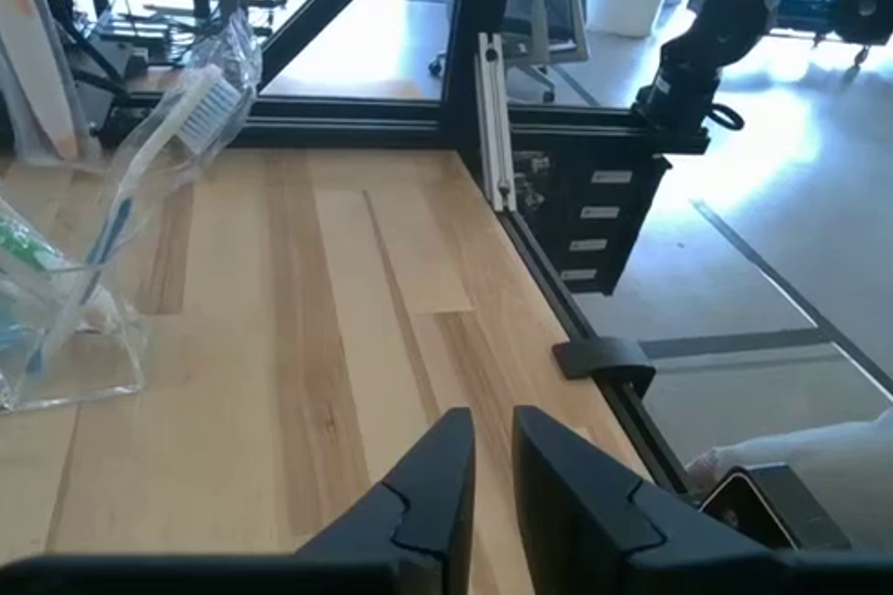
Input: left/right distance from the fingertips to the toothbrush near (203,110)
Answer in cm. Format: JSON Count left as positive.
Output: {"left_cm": 9.9}
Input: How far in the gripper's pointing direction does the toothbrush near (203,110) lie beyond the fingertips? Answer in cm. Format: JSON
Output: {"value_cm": 13.4}
